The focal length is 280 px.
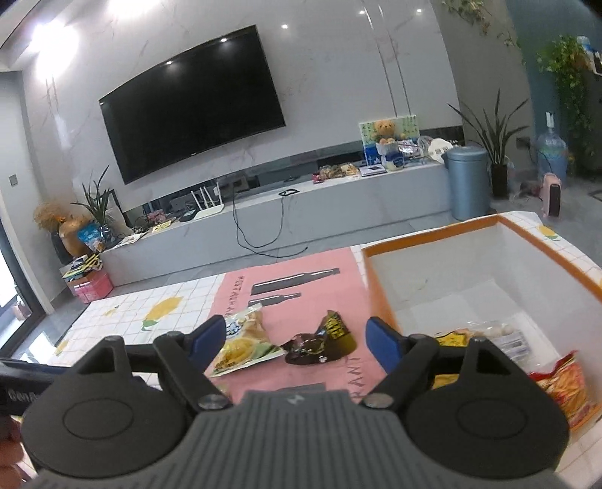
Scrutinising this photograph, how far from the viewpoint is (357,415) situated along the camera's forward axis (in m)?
0.05

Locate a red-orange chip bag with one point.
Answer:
(564, 388)

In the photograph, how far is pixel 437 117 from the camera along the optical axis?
151.6 centimetres

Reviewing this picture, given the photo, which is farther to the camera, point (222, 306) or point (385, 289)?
point (222, 306)

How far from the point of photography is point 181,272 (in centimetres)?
177.6

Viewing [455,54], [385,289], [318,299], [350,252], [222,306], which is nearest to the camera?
[385,289]

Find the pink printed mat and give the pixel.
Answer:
[290,290]

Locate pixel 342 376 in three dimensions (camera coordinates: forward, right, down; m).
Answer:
(0.308, 0.053, 0.146)

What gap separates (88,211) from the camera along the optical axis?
73.23 inches

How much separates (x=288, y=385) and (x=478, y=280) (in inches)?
12.14

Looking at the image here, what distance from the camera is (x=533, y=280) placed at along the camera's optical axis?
255 mm

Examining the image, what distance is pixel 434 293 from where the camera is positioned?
363 mm

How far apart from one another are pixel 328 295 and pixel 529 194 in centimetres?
185.6

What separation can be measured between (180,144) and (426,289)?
168.6 cm

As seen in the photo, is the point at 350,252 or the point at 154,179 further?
the point at 154,179

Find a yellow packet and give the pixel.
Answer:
[453,339]

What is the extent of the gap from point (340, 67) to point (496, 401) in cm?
180.1

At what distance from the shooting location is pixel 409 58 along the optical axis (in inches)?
53.29

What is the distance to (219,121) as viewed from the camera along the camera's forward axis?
1.50 metres

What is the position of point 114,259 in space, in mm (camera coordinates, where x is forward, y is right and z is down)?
(1773, -1355, 49)
